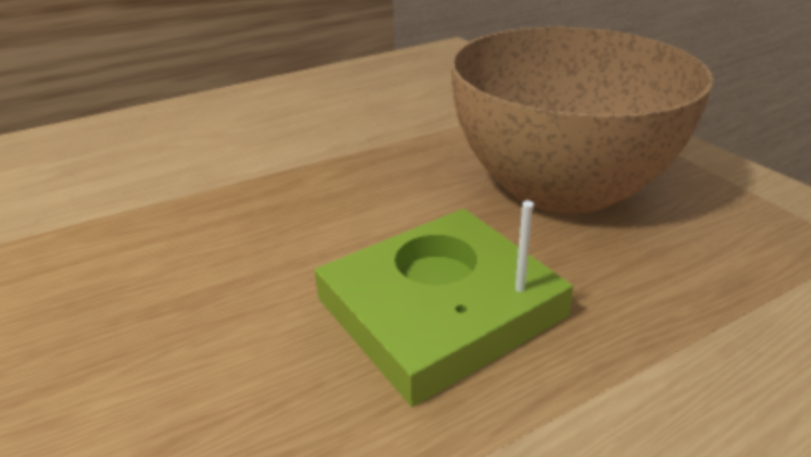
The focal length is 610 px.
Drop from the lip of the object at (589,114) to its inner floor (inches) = 3.0 inches
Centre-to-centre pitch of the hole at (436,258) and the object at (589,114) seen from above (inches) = 5.4 inches
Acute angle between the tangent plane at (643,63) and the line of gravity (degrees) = 7 degrees
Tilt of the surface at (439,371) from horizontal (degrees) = 89 degrees
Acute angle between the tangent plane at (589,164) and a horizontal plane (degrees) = 75 degrees
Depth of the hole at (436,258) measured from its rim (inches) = 0.6 inches
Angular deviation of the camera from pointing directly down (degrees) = 55 degrees
